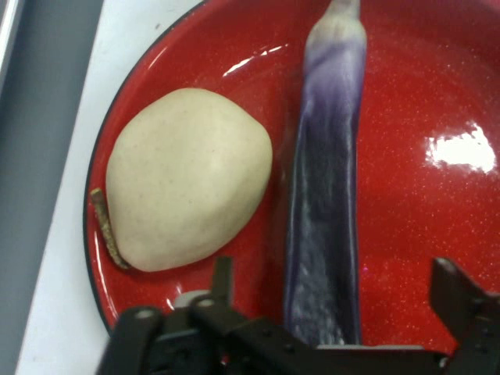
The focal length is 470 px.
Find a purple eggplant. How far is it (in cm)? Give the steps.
Location: (327, 188)
Edge pixels: (292, 172), (356, 173)
Size in the image = √((356 − 292)² + (173 − 172)²) = 64 px
Actual size ≈ 3.0 cm
Depth = focal length × actual size / size in the image = 470 × 3.0 / 64 = 22.0 cm
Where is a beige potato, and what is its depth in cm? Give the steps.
Location: (187, 200)
Edge pixels: (116, 245), (248, 113)
Size in the image = √((248 − 116)² + (245 − 113)²) = 187 px
Actual size ≈ 8.7 cm
Depth = focal length × actual size / size in the image = 470 × 8.7 / 187 = 21.9 cm
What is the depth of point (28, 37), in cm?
30.8
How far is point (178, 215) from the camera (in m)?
0.203
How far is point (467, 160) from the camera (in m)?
0.239
